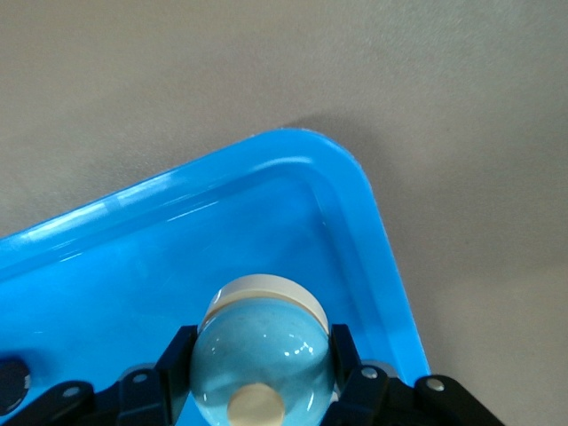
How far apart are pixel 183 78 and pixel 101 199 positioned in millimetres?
69

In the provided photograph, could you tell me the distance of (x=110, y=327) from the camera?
20.8 cm

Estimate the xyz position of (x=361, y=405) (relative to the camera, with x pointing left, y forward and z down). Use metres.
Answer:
(-0.020, 0.091, 0.051)

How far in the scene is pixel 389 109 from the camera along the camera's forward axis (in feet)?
0.54

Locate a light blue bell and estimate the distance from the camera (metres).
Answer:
(263, 351), 0.123 metres

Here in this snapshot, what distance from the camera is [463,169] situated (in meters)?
0.17

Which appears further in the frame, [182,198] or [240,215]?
[240,215]

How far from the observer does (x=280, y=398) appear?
11.9 centimetres

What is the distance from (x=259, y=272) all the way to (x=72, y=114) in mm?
128

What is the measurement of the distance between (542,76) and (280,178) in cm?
13.1

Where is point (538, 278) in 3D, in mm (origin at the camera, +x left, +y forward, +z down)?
(-137, 185, 35)

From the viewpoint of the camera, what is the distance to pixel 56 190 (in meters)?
0.19

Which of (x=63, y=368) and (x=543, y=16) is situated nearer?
(x=543, y=16)

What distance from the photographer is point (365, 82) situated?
0.16 metres

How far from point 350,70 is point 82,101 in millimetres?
135

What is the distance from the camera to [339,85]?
0.16 meters

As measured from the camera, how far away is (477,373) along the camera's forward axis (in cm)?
20.4

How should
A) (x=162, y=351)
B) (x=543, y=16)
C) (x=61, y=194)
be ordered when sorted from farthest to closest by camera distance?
(x=162, y=351) > (x=61, y=194) > (x=543, y=16)
